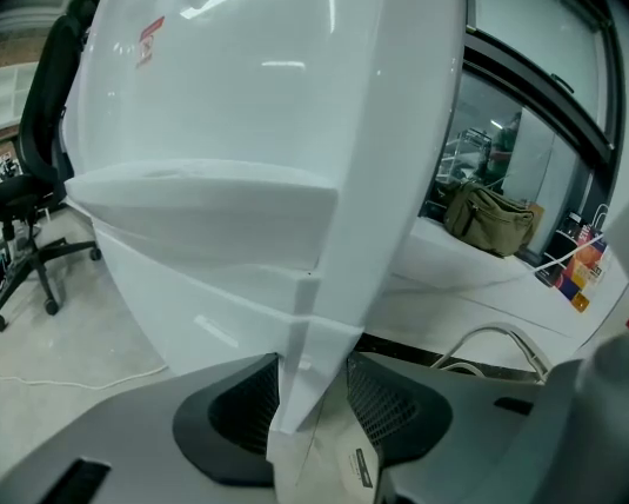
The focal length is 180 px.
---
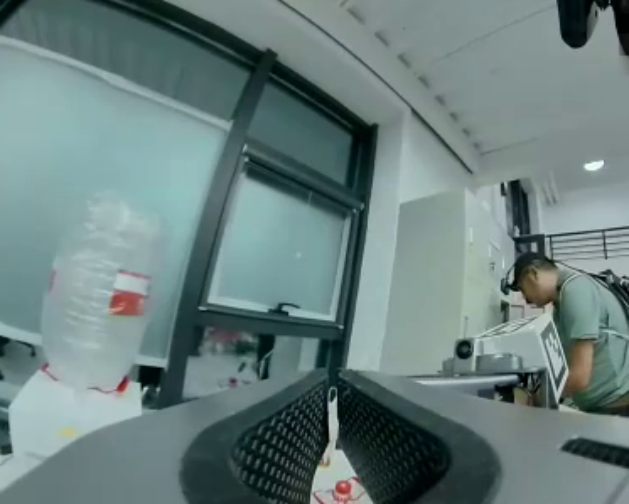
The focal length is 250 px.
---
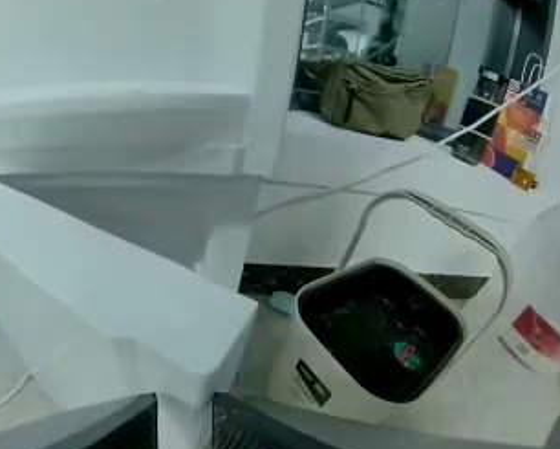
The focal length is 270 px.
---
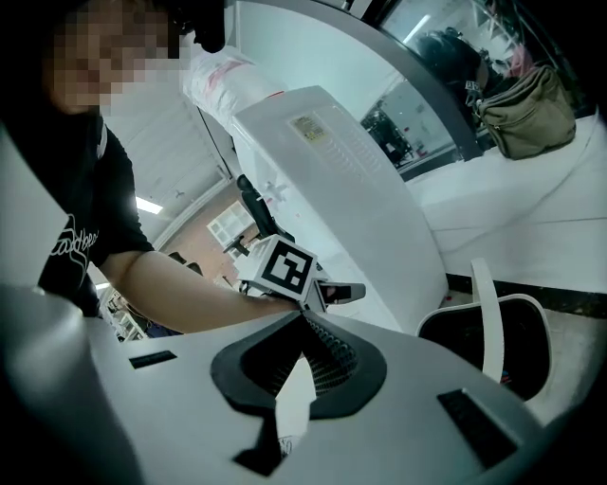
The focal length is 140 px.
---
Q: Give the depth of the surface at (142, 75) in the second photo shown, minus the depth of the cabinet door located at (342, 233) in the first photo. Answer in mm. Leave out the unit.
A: 974
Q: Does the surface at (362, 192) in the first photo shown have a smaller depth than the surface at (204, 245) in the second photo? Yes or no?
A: yes
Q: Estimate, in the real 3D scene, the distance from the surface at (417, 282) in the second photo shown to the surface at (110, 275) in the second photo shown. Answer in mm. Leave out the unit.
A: 1226
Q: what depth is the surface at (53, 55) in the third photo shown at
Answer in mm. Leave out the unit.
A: 138
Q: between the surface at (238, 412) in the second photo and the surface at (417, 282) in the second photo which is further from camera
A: surface at (417, 282) in the second photo
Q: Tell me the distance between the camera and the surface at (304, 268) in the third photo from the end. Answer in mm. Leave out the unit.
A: 1471
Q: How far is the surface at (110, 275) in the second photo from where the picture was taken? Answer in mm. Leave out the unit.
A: 478
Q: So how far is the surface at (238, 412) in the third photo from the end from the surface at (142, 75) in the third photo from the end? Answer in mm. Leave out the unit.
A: 1651
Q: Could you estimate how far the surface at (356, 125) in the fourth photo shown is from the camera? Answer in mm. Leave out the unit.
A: 299
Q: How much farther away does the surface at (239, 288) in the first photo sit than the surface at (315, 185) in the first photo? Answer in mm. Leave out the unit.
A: 29
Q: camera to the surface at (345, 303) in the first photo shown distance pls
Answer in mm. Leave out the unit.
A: 84
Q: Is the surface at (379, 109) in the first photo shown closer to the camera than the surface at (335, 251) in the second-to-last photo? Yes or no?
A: yes
